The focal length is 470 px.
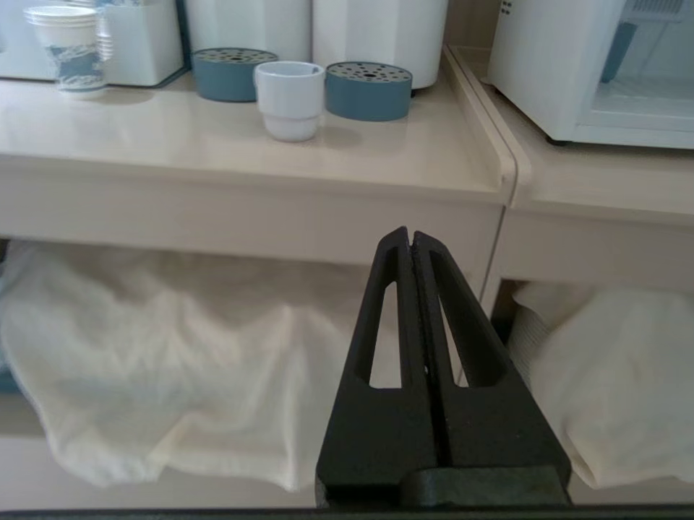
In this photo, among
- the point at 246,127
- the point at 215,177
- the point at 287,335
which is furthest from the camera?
the point at 287,335

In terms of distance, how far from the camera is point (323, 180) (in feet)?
1.538

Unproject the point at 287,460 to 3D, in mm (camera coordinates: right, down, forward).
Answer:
(-92, 313, 737)

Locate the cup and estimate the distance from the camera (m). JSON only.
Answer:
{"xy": [289, 100], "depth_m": 0.508}

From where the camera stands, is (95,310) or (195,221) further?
(95,310)

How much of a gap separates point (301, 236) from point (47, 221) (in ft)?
0.907

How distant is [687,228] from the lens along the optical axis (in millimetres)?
463

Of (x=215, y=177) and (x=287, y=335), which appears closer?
(x=215, y=177)

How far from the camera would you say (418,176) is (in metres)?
0.481

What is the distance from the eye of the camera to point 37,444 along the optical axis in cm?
77.3

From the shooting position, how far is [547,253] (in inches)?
19.68

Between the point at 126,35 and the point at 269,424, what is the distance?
59.4 cm

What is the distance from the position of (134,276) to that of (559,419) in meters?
0.734

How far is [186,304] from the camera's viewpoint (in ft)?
2.419

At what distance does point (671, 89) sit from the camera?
2.093 ft

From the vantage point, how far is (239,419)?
2.483ft

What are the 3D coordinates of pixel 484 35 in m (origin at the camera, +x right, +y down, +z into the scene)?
(0.297, -0.484, 0.998)
